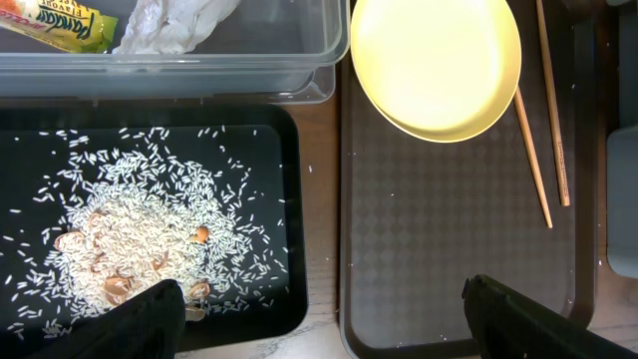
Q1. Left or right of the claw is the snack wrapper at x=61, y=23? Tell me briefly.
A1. Left!

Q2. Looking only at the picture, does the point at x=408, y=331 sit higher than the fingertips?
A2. No.

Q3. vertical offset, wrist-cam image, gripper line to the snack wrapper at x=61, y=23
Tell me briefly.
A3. 7.2 centimeters up relative to the gripper axis.

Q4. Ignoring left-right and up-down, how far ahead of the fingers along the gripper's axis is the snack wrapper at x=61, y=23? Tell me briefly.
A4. Something like 20.0 centimeters.

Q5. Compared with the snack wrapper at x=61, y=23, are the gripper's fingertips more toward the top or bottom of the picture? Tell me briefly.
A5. The gripper's fingertips are nearer the bottom of the picture than the snack wrapper at x=61, y=23.

